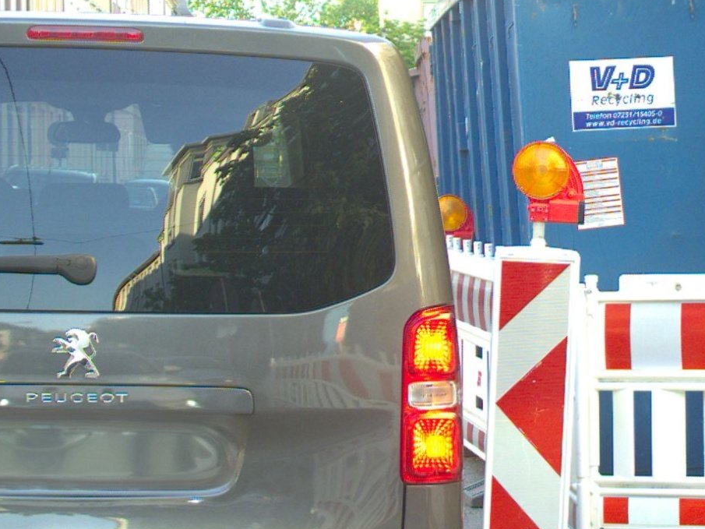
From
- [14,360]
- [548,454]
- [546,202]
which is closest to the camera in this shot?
[14,360]

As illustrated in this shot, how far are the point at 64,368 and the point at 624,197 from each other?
5877 millimetres

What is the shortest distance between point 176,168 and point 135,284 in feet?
0.89

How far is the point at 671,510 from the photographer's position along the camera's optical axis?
10007 mm

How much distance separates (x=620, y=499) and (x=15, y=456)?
4491 millimetres

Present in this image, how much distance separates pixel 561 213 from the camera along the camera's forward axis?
1123cm

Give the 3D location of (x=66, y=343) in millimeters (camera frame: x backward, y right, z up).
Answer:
(-5837, -620, -169)

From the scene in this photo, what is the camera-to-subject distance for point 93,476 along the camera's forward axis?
5857mm

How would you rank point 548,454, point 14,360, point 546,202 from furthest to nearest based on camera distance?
point 546,202
point 548,454
point 14,360

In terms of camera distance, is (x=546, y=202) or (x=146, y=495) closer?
(x=146, y=495)

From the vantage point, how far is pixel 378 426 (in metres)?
5.93

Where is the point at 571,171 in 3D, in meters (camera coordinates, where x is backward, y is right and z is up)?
(-11.20, 0.92, 0.39)

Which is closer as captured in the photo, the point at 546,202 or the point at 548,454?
the point at 548,454

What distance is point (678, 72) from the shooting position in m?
11.3

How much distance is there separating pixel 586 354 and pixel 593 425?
248 mm

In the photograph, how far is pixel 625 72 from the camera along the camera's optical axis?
1129 centimetres

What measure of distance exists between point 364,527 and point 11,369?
85 cm

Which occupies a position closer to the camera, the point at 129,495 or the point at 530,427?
the point at 129,495

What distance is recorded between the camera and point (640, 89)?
445 inches

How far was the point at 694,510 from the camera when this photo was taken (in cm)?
1000

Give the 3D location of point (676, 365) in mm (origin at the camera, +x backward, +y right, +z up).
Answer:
(-10005, 1218, -376)

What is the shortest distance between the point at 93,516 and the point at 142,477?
5.5 inches

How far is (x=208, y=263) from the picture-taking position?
230 inches
